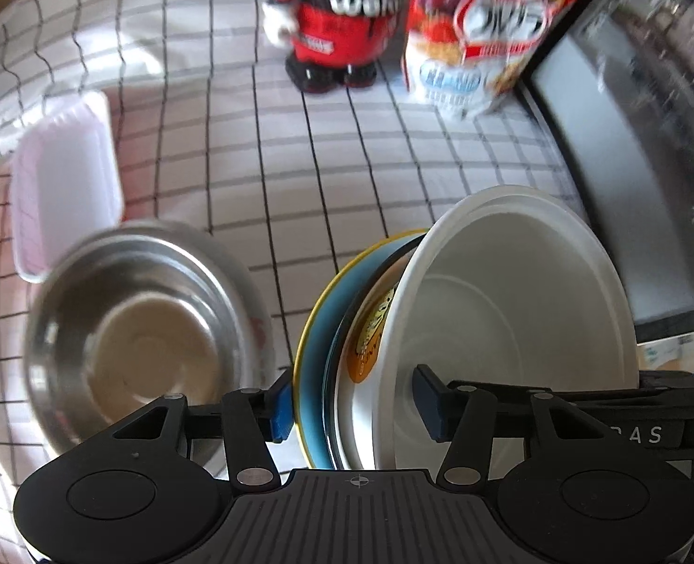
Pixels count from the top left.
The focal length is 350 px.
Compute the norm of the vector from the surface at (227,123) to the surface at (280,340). 20.9 centimetres.
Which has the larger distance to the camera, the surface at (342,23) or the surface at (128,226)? The surface at (342,23).
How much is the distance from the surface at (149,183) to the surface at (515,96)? 45.1 centimetres.
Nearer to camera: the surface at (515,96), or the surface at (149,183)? The surface at (149,183).
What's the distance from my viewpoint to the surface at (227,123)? 29.9 centimetres.
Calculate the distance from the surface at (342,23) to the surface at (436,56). 9.3 centimetres.
